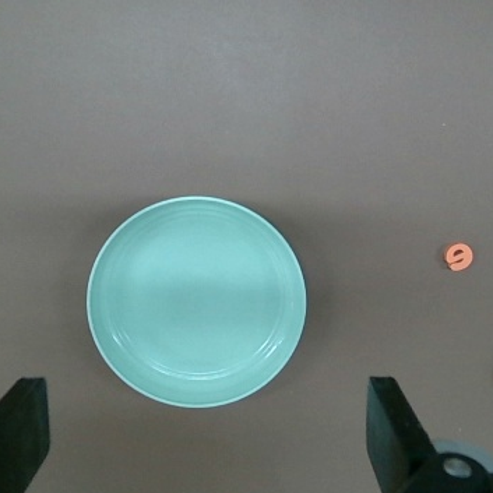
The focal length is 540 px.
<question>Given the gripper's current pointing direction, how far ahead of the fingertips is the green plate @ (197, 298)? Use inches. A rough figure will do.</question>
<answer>For the fingertips to be even with the green plate, the arm must advance 13 in.</answer>
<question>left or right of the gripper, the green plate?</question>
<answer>The green plate lies to the gripper's left.</answer>
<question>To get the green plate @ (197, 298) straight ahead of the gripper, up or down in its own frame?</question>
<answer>For pointing at the green plate @ (197, 298), the required vertical shift in gripper coordinates is down.</answer>
